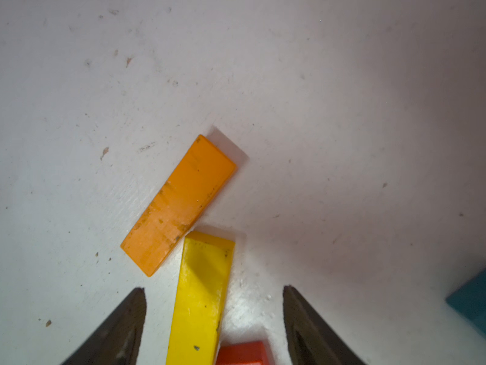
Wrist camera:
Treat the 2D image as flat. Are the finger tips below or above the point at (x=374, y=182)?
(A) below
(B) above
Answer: (A) below
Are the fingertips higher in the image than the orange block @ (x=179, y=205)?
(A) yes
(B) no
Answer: (B) no
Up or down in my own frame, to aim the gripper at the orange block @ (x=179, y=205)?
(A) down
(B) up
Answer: (B) up
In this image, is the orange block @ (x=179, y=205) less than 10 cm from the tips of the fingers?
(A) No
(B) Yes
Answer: (B) Yes
